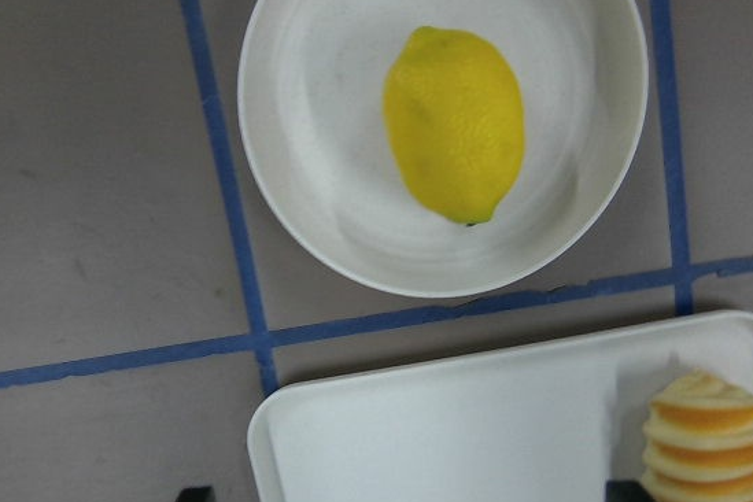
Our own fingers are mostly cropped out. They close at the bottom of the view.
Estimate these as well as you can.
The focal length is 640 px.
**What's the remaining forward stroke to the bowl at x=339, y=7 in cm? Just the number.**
18.1

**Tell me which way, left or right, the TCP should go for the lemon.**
right

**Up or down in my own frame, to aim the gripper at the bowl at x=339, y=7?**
up

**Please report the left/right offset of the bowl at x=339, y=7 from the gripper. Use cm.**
left by 2.3

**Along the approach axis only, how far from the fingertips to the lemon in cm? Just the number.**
12.9

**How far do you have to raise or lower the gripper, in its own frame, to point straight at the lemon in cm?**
up by 11.8

